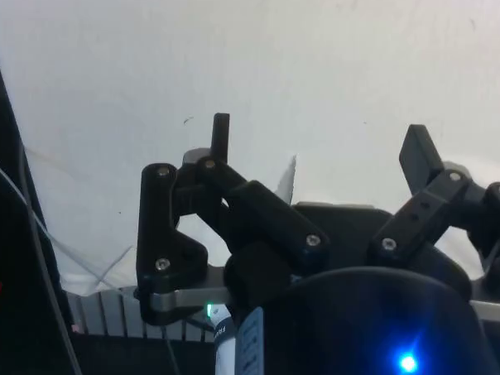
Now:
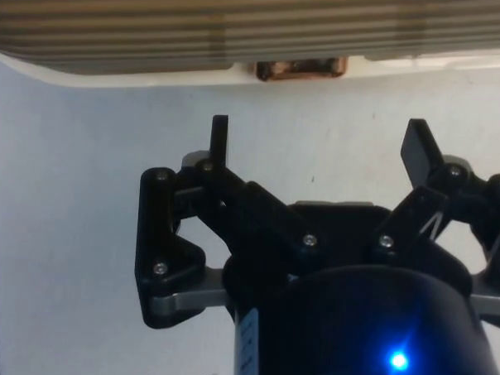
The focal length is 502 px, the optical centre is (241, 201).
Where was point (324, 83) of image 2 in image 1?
out of view
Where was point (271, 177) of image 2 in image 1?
out of view
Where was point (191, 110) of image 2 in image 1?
out of view
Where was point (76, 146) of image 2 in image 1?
out of view
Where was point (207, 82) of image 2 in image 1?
out of view
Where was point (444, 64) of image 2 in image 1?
out of view
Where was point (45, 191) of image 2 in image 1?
out of view
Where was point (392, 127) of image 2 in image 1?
out of view
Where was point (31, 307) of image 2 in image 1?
[31, 61]
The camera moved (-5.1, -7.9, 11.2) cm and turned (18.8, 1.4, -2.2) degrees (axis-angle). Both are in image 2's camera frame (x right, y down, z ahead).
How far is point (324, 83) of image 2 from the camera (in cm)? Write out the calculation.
In image 1: out of view, so can't triangulate
Depth ≈ 39.2 cm
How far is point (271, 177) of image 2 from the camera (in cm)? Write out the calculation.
In image 1: out of view, so can't triangulate
Depth ≈ 43.0 cm
